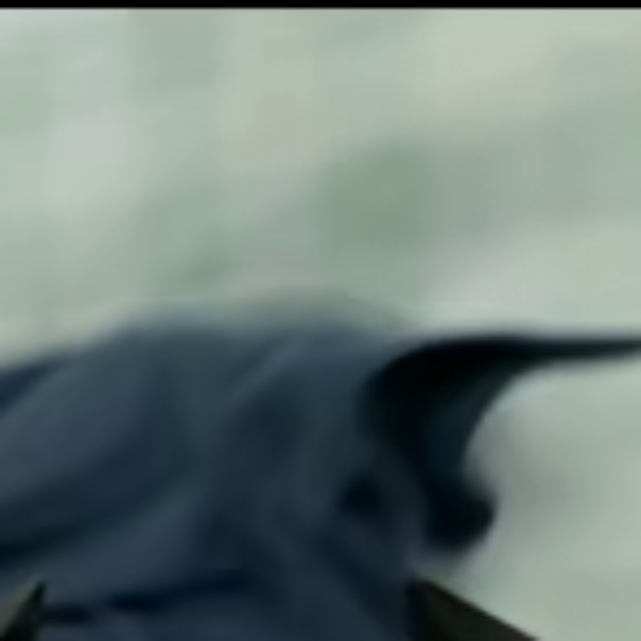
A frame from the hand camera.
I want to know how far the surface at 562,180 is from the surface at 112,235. Somewhere around 0.177 metres.
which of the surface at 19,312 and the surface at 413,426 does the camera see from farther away My answer is the surface at 19,312.
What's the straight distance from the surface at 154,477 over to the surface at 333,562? Somewhere around 0.078 metres.
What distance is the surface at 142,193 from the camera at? I'd estimate 0.397 metres.
